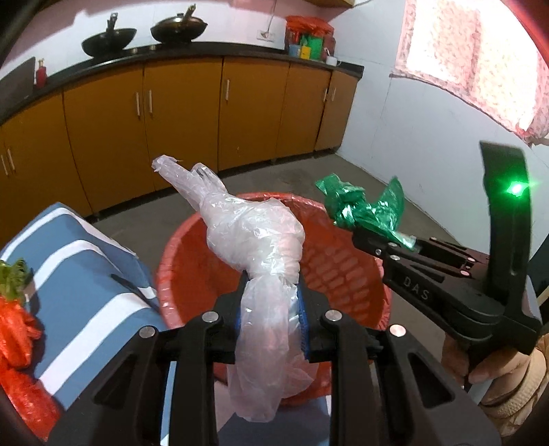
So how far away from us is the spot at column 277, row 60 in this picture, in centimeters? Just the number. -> 89.7
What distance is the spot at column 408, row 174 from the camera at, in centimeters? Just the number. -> 133.5
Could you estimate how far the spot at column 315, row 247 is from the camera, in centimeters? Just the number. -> 34.5
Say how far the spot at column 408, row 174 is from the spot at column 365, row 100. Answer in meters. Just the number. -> 0.676
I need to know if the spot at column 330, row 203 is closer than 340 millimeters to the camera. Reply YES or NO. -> YES.
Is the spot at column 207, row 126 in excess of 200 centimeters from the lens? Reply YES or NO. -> NO.
